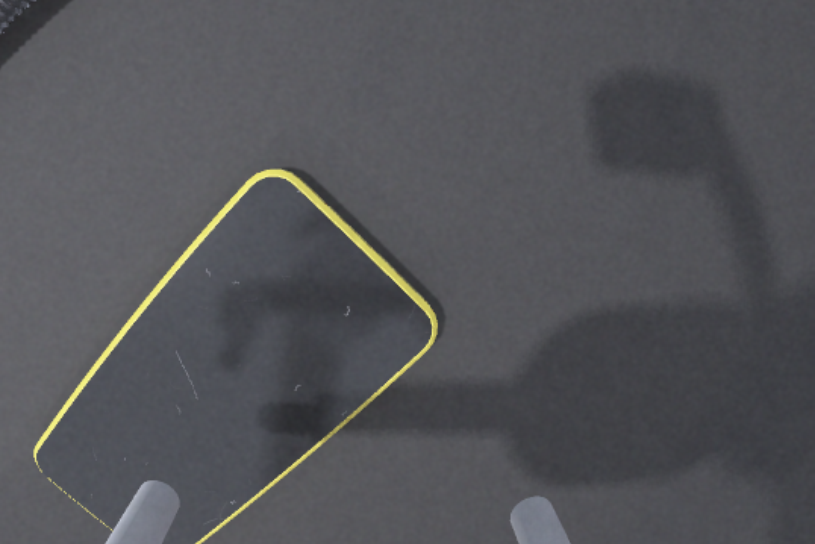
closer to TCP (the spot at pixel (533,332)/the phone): The phone
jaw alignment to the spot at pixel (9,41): Left by 12 centimetres, then up by 13 centimetres
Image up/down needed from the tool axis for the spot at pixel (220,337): Up
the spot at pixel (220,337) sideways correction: Left by 4 centimetres
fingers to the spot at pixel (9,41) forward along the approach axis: 5 centimetres
